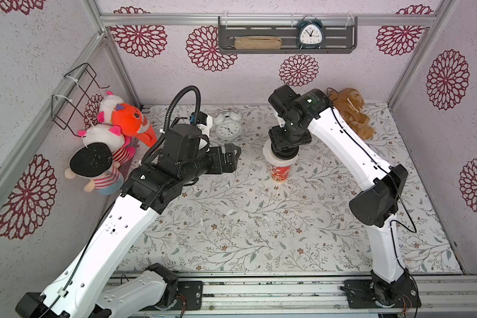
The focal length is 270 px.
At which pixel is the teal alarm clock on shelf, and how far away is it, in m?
(310, 34), 0.914 m
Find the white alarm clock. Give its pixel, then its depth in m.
(228, 123), 1.051 m
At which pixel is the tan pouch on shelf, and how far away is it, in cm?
(242, 43), 90.1 cm
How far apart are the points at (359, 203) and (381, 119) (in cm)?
75.0
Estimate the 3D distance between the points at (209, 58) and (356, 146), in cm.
75.0
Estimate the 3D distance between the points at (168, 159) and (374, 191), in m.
0.39
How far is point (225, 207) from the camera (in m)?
0.93
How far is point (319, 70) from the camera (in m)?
1.15
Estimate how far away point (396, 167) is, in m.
0.53
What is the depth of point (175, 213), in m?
0.92
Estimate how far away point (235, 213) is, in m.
0.92
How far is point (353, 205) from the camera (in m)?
0.58
